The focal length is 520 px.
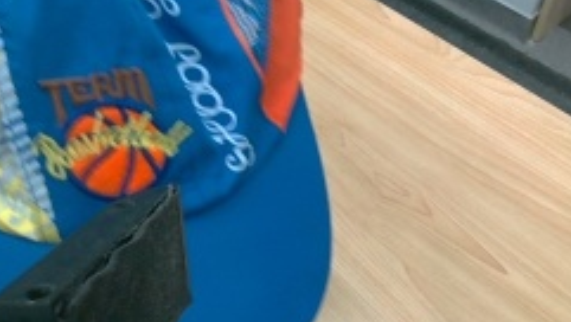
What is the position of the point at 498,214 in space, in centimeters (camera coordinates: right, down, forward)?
(17.1, 4.3, 39.2)

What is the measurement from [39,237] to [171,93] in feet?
0.221

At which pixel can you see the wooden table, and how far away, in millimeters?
(477, 247), 374 millimeters

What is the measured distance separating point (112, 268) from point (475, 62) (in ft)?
1.658

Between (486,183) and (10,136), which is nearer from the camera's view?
(10,136)

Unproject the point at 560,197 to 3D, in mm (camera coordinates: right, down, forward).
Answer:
(228, 30, 399)

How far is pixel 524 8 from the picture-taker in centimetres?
143.5

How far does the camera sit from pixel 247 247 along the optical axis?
0.206 metres

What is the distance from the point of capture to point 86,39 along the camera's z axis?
0.170 metres

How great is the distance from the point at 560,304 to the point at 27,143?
338 millimetres

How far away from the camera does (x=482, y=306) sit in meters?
0.343

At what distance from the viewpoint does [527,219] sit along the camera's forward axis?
387 millimetres

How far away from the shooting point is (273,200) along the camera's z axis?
215 millimetres

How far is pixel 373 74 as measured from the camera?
0.507 metres

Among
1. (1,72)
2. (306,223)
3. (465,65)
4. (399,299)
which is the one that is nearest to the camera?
(1,72)

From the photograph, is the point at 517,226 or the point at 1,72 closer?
the point at 1,72

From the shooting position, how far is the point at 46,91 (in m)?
0.171

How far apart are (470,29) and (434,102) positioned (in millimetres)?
1215
